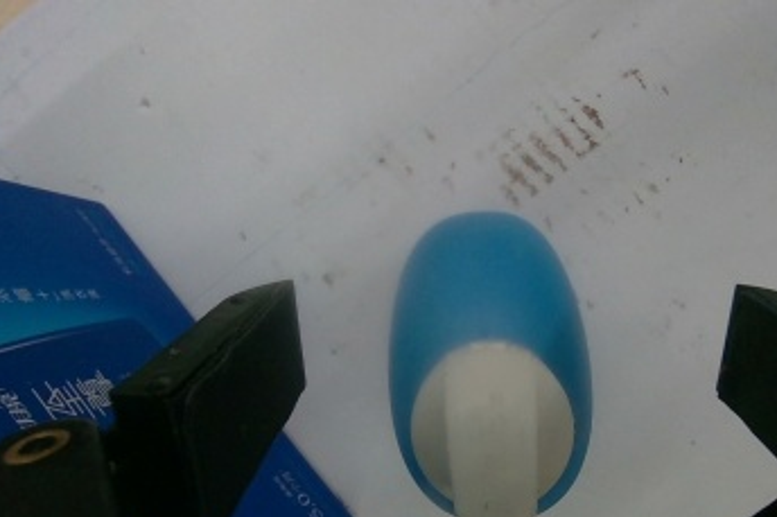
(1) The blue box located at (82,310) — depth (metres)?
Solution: 0.218
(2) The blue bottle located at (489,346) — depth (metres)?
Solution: 0.104
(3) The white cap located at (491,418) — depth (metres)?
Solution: 0.091
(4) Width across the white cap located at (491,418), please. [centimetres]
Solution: 3.2
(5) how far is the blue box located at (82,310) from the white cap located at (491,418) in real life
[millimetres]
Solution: 217
